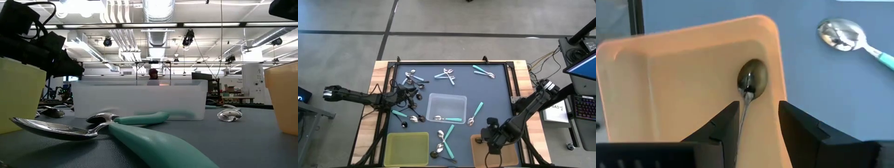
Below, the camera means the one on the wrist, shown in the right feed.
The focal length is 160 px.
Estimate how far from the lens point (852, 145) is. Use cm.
Around 4.5 cm
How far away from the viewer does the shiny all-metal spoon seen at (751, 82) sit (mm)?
Around 199 mm
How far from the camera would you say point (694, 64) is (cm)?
Around 21.9 cm
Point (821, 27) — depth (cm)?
Around 20.8 cm
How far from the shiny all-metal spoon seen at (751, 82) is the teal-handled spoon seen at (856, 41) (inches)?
Around 5.7 in
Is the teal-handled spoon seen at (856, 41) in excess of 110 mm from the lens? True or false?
True
